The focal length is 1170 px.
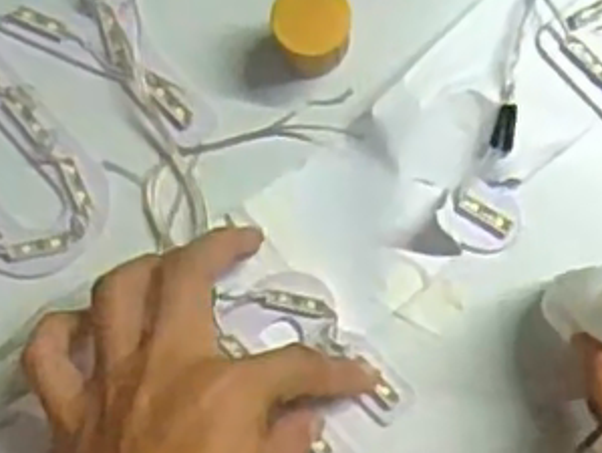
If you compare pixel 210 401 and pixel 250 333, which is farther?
pixel 250 333

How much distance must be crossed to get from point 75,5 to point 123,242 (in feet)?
0.362

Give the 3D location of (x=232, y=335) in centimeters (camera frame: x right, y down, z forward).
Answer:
(-2.9, 4.7, 51.0)

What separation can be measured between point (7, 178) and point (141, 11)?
0.095 meters

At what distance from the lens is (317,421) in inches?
19.55

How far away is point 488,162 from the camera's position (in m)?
0.511

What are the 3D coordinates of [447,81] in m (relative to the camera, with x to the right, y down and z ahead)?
(0.065, -0.064, 0.511)

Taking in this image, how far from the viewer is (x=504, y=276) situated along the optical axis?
51.3 cm

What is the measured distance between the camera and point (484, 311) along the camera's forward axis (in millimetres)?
513

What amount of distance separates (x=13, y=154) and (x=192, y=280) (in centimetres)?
11.7

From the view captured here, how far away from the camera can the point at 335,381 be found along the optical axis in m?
0.479

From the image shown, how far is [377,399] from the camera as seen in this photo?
0.508 meters

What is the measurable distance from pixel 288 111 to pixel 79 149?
94mm

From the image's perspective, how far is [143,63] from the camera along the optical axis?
517 millimetres

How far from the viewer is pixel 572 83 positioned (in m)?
0.516

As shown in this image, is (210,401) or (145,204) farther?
(145,204)

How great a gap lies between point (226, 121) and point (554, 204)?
0.493 feet

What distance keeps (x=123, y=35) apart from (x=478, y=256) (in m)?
0.186

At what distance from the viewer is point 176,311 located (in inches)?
17.72

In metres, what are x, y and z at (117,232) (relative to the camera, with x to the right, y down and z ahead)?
(-0.080, 0.002, 0.518)
